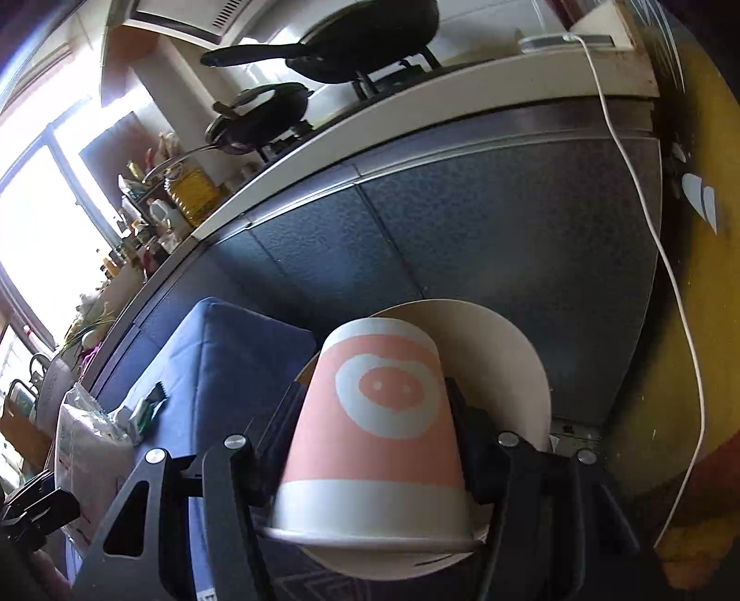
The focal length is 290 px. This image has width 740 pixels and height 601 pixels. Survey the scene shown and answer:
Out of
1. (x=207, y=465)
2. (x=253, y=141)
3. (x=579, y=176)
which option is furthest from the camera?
(x=253, y=141)

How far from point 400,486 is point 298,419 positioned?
4.4cm

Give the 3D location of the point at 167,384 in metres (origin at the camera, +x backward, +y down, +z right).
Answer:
(-0.317, 0.096, -0.291)

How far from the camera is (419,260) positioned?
17.13 inches

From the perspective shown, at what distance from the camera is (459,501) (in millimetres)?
62

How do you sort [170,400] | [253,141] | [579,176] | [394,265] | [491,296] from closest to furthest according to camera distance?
[579,176] < [170,400] < [491,296] < [394,265] < [253,141]

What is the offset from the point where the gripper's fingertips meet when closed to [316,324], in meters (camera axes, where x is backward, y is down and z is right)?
(-0.751, -0.013, -0.181)

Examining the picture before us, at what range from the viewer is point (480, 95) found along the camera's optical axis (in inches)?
7.39

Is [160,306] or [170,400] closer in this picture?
[170,400]

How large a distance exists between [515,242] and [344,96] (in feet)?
2.67

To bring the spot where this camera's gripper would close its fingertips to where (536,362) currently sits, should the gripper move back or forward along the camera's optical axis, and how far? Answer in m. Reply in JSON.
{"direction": "forward", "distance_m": 0.028}

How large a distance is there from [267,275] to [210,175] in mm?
708

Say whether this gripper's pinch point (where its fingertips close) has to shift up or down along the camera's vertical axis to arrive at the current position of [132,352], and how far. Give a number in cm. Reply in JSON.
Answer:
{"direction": "down", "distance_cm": 8.4}

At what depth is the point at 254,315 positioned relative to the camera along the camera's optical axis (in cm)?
51.6

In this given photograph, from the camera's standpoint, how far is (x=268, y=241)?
624 millimetres

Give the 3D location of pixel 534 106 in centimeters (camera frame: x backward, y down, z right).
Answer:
(-17.6, -19.5, 14.9)

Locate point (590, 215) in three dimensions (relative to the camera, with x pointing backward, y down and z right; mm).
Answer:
(-227, -110, 236)

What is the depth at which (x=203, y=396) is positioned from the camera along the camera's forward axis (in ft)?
0.83

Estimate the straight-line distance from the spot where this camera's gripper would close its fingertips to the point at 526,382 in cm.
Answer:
10.4

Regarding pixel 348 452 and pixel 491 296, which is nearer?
pixel 348 452

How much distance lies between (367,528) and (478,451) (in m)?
0.04

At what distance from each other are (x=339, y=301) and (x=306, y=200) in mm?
284

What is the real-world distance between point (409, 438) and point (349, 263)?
48.6cm

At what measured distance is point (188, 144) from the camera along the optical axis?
907 millimetres

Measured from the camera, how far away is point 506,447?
0.07 m

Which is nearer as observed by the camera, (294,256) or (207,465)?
(207,465)

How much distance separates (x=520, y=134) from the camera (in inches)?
8.23
